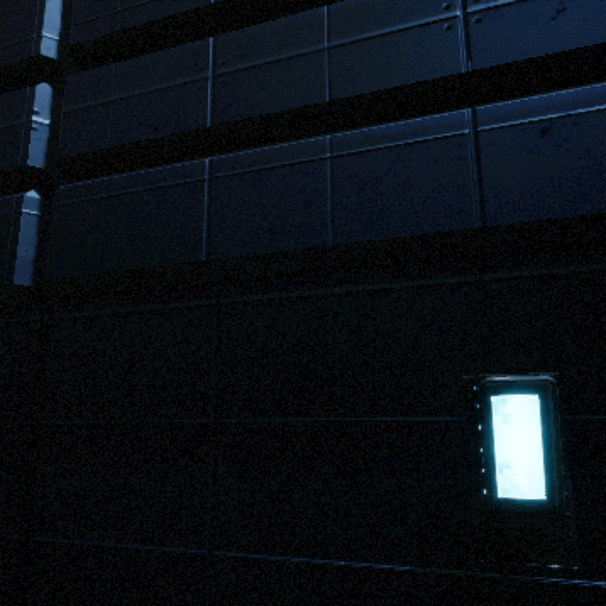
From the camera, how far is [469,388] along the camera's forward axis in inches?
116

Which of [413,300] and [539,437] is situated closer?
[539,437]

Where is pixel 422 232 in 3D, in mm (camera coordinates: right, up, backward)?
(595, 352, -3034)

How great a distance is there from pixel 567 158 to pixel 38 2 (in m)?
4.01

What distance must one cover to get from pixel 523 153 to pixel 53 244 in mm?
2865

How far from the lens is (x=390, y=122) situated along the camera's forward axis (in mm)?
3337

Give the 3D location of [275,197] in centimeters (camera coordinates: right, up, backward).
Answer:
(-19, 61, -329)

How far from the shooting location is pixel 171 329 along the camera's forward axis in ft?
11.1

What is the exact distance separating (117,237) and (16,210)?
93 centimetres

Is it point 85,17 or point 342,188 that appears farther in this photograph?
point 85,17

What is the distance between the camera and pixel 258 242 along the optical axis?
3216 mm

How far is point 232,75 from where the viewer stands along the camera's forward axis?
3.63 metres

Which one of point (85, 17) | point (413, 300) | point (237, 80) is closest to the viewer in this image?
point (413, 300)

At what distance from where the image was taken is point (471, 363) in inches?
118

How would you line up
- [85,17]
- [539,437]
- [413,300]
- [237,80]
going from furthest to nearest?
[85,17] → [237,80] → [413,300] → [539,437]

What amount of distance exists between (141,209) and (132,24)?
149cm

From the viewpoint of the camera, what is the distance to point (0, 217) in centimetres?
372

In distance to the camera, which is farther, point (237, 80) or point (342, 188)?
point (237, 80)

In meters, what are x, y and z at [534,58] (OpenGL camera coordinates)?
(1.17, 1.26, -3.22)

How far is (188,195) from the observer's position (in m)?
3.42

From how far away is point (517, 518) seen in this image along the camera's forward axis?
8.91 ft

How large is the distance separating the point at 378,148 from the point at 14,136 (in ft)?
8.83

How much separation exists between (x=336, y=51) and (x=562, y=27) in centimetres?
118
